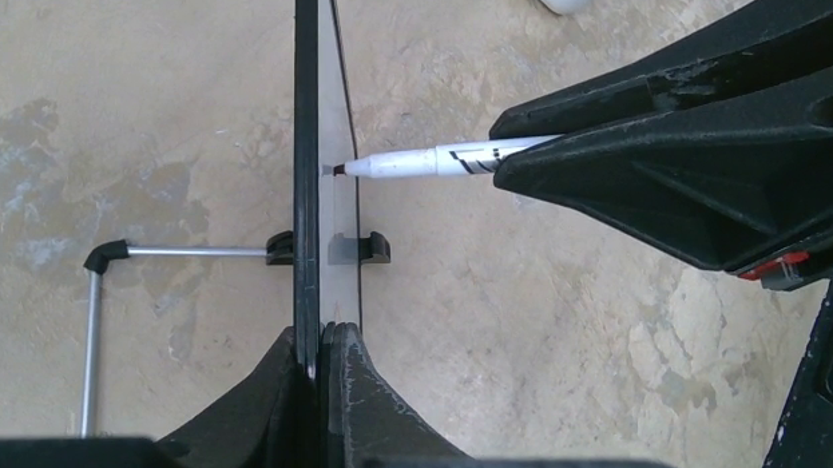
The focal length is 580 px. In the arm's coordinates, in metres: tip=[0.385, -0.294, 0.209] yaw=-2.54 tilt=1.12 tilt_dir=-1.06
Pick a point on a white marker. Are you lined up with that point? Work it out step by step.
White marker: at (460, 159)
Spot straight below the gripper: (271, 368)
Error right in the image ≈ 0.041 m
Error up in the image ≈ 0.054 m
Image right, in the arm's axes = (cos(yaw), sin(yaw)) = (cos(-2.54), sin(-2.54)) = (-0.824, -0.566)
Image up, in the arm's axes = (-sin(yaw), cos(yaw)) = (0.566, -0.824)
Move = error right * image right + error up * image up = 0.041 * (-0.824, -0.566) + 0.054 * (0.566, -0.824) = (-0.003, -0.068) m
Goal = tip + move = (0.385, -0.294) + (-0.003, -0.068) = (0.382, -0.362) m
Distance to move = sqrt((-0.003)^2 + (-0.068)^2) = 0.068 m
Lined up (within 0.02 m)? 0.068 >= 0.02, so no
